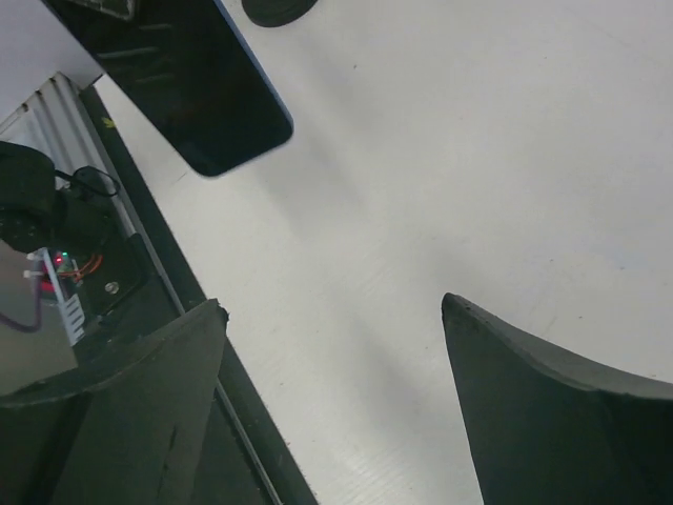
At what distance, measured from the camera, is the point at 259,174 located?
43.9cm

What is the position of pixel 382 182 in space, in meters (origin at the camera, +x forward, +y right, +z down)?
(0.389, 0.042, -0.071)

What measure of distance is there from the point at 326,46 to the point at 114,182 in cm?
30.7

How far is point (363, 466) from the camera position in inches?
12.70

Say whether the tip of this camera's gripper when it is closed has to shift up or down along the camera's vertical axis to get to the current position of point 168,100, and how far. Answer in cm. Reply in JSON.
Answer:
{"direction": "up", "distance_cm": 10.3}

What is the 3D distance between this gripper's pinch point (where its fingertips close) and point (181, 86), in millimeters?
151

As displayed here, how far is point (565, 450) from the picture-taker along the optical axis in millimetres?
70

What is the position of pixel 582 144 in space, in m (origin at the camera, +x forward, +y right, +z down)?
(0.339, 0.204, -0.094)

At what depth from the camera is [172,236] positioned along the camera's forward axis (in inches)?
17.94

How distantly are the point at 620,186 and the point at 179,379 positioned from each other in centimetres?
35.1

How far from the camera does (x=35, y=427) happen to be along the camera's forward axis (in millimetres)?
56

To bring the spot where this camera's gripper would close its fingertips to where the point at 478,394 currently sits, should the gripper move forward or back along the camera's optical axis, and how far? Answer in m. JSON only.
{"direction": "back", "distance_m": 0.037}

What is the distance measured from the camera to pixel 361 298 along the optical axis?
0.36m

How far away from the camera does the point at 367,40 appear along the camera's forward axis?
44.4cm

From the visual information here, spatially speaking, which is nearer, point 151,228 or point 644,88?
point 644,88

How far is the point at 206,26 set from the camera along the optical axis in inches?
7.72

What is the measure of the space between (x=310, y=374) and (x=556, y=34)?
1.252 feet

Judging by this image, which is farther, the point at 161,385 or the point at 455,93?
the point at 455,93

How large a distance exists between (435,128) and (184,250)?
288 mm

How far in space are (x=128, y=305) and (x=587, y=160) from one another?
0.46 m

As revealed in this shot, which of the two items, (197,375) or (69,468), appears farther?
(197,375)

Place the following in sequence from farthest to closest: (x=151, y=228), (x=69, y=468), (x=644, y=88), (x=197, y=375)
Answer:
(x=151, y=228) > (x=644, y=88) > (x=197, y=375) > (x=69, y=468)

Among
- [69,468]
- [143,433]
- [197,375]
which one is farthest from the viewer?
[197,375]

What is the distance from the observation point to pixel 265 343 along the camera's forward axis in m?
0.38

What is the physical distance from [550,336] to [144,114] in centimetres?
31.0

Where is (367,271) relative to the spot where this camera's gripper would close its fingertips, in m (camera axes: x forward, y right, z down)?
(0.219, 0.028, -0.005)

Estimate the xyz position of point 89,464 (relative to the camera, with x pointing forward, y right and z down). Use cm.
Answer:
(6.8, -4.2, 3.5)
